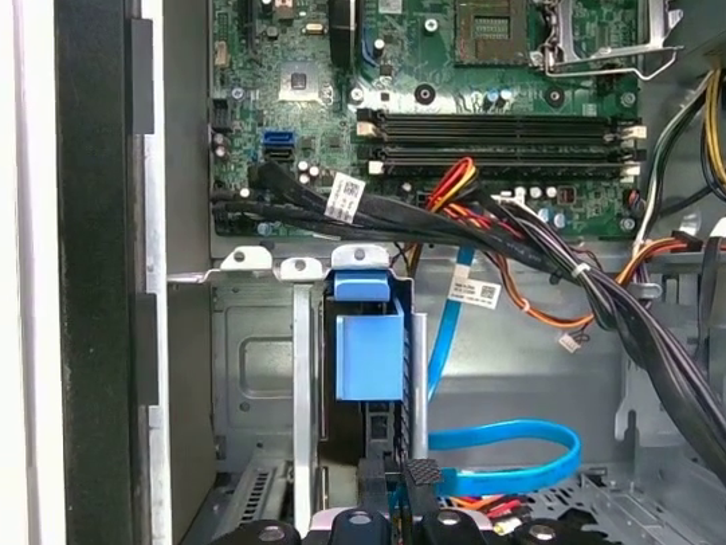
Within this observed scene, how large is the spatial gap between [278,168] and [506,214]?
0.109 meters

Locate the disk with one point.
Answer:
[371,341]

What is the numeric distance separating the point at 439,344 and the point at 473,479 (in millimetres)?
104

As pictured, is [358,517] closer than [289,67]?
Yes

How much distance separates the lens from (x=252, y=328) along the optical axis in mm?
313

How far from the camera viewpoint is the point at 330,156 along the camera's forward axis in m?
0.300

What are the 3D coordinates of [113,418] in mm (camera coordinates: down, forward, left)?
(39, 143, 68)

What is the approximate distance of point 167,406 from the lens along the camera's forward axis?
0.150 meters

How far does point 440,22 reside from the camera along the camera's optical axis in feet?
0.991

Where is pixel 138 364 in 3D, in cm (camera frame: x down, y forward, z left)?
(2.6, 14.7, 6.2)

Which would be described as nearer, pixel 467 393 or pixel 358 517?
pixel 358 517

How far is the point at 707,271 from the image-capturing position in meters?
0.237

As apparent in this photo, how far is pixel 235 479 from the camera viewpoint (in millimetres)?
303

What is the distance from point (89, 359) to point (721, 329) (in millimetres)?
256

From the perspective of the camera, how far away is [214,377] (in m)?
0.311

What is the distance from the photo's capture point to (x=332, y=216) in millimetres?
234

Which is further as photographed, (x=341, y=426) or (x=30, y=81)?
(x=30, y=81)

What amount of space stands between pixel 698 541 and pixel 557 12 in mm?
284
